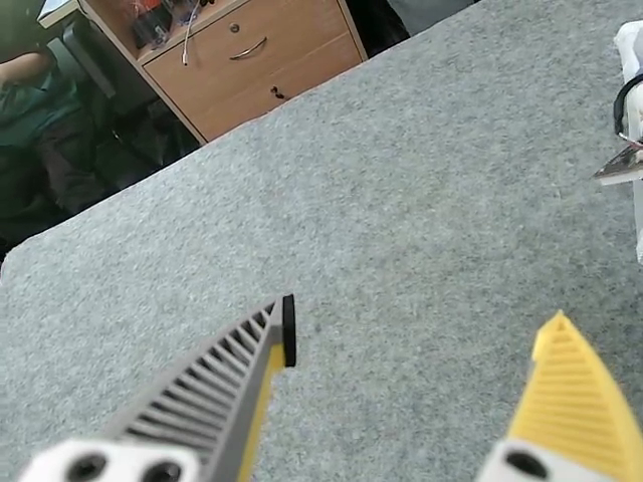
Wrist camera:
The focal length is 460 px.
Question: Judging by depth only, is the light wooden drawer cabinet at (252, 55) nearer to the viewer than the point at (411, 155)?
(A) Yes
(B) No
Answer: B

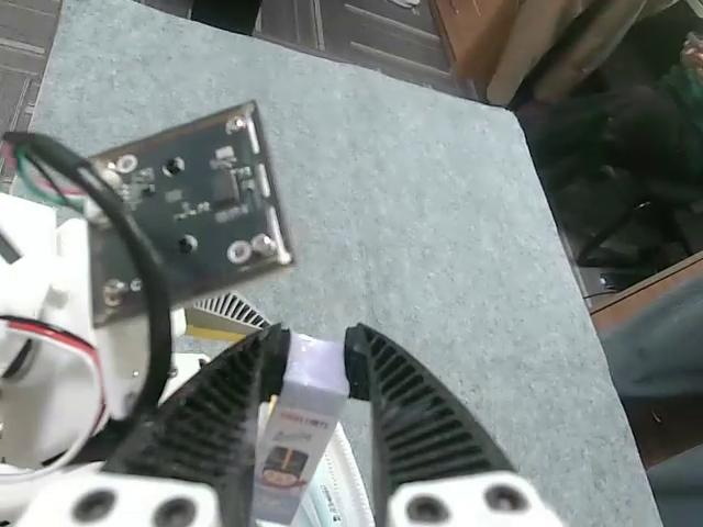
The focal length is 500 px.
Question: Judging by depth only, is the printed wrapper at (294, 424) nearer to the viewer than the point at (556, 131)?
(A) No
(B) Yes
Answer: B

